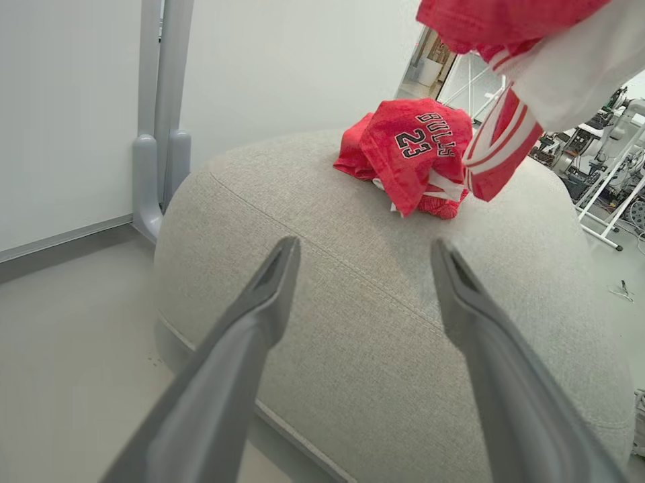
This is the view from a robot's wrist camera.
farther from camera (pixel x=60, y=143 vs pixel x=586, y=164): Pixel x=586, y=164
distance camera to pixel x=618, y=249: 176.6 centimeters
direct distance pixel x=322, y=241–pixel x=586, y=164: 266.3 centimeters
